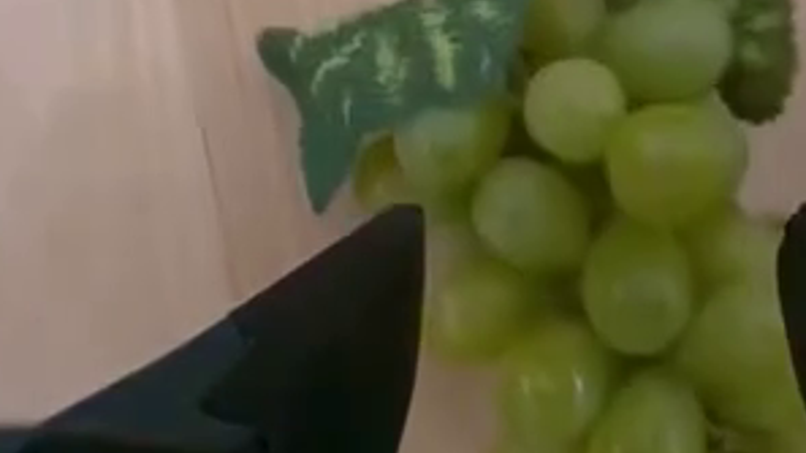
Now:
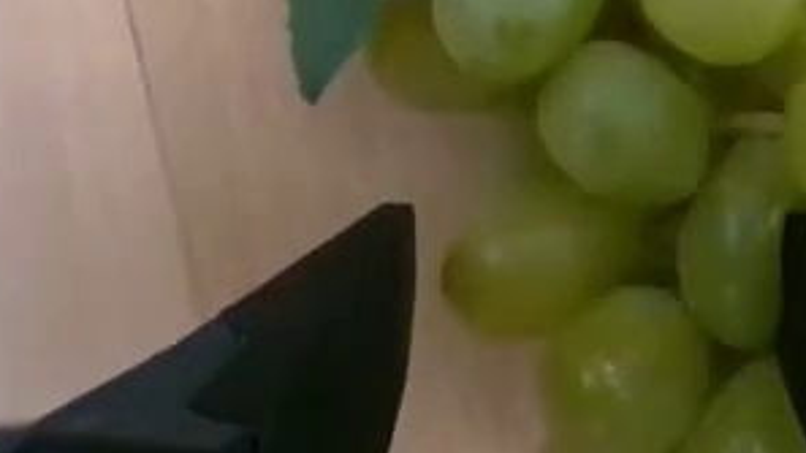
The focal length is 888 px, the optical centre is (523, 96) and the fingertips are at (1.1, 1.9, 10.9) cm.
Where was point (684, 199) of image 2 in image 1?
[579, 252]
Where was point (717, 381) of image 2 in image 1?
[615, 386]
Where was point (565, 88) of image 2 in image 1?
[487, 190]
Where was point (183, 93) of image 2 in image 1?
[237, 198]
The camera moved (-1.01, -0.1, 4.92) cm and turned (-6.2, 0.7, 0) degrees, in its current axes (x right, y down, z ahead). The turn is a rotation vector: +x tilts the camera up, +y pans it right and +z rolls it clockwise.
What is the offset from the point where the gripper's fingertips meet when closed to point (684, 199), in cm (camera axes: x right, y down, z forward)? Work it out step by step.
Match in image 1: (579, 252)
Lens distortion: small
With the camera's turn undone = (579, 252) rotated by (6.2, -0.7, 0) degrees = (567, 154)
Parallax in x = 567 - 684 = -117 px
Pixels from centre = 567 - 523 = 44 px
Depth = (focal length * move right - pixels from centre * move ahead) / parallax = (888 * (-1.01) - 44 * 4.92) / (-117) = (-896.88 - 216.48) / (-117) = -1113.36 / (-117) = 9.5 cm
Right of the camera = (x - centre x) * depth / focal length = (684 - 523) * 9.5 / 888 = 1.7 cm
Down from the camera = (y - centre y) * depth / focal length = (199 - 96) * 9.5 / 888 = 1.1 cm
From the fingertips = (right, down, depth) - fingertips = (1.7, 1.1, 9.5) - (1.1, 1.9, 10.9) = (0.6, -0.8, -1.4) cm
Is that point where the fingertips would close? maybe
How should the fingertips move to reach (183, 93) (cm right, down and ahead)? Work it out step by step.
Match in image 1: (237, 198)
Lens distortion: small
With the camera's turn undone = (237, 198) rotated by (6.2, -0.7, 0) degrees = (227, 102)
Parallax in x = 227 - 183 = 44 px
Pixels from centre = 227 - 523 = -296 px
Depth = (focal length * move right - pixels from centre * move ahead) / parallax = (888 * (-1.01) - (-296) * 4.92) / 44 = (-896.88 - (-1456.32)) / 44 = 559.44 / 44 = 12.7 cm
Right of the camera = (x - centre x) * depth / focal length = (183 - 523) * 12.7 / 888 = -4.9 cm
Down from the camera = (y - centre y) * depth / focal length = (93 - 96) * 12.7 / 888 = 0.0 cm
From the fingertips = (right, down, depth) - fingertips = (-4.9, 0.0, 12.7) - (1.1, 1.9, 10.9) = (-6.0, -1.9, 1.8) cm
Is that point where the fingertips would close? no
